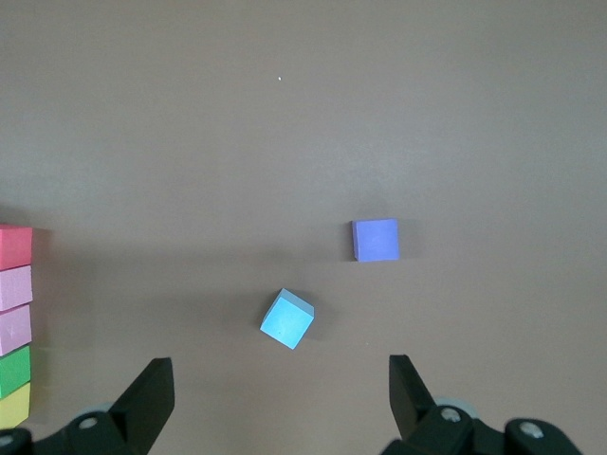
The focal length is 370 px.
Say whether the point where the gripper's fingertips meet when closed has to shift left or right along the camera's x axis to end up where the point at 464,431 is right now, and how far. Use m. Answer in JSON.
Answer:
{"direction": "right", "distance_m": 0.053}

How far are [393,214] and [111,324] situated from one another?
50.1 centimetres

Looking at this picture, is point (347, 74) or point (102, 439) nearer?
point (102, 439)

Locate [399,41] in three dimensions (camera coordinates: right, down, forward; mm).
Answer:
(148, -297, 575)

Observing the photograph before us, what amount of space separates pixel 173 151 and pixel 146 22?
20.8 centimetres

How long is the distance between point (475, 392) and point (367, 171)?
412 millimetres

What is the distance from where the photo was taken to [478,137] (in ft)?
1.913

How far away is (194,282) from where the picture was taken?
60.3cm

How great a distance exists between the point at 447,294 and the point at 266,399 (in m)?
0.348

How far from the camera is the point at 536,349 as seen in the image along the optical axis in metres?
0.604

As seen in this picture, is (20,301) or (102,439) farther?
(20,301)

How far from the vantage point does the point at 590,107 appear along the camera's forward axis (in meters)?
0.577

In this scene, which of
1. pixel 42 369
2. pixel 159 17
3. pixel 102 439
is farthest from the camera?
pixel 42 369

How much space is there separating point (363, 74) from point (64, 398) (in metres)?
0.735

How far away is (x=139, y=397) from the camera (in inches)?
4.68

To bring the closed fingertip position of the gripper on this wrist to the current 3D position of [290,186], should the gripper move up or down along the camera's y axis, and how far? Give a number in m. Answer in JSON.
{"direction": "up", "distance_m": 0.129}

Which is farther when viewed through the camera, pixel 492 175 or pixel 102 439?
pixel 492 175

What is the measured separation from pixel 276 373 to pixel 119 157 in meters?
0.437

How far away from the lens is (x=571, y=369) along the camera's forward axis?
0.605m

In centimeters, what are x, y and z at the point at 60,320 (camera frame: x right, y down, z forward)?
(-41.3, 15.5, 61.1)

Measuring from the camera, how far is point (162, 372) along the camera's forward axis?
0.454ft

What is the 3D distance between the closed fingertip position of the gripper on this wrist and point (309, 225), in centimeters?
43.7

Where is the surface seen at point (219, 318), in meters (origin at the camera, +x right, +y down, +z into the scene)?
(-0.142, 0.147, 0.606)

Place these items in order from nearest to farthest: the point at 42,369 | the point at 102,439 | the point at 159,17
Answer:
the point at 102,439 → the point at 159,17 → the point at 42,369

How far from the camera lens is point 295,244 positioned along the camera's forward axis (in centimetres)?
59.8

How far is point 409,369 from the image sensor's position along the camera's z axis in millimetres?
135

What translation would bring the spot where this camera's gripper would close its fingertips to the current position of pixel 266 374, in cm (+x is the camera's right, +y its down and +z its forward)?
(-5.4, 18.4, 44.8)
